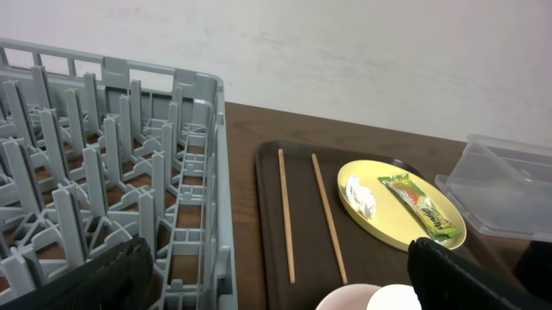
Looking down the gripper's axis, the fingertips are behind the plate at (392, 219) by 24 cm.
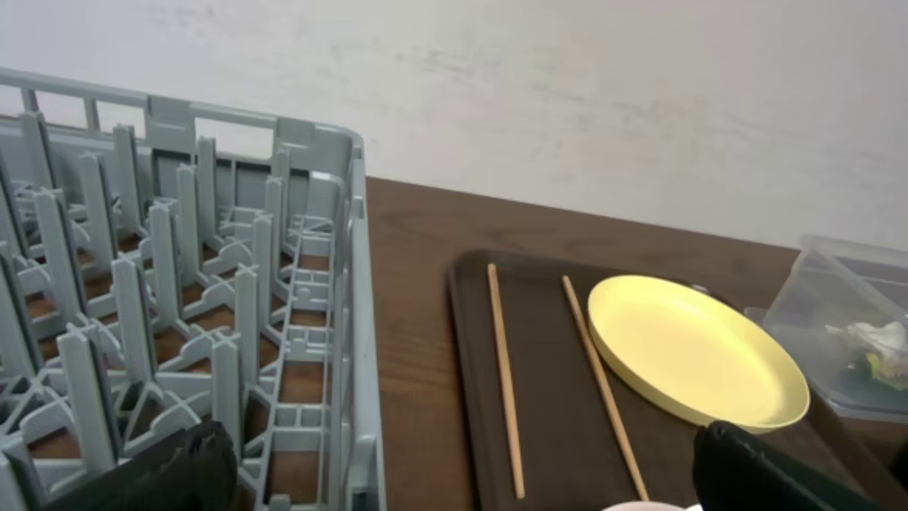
Looking down the gripper's axis, the fingertips are behind the chopsticks at (504, 383) by 21 cm.
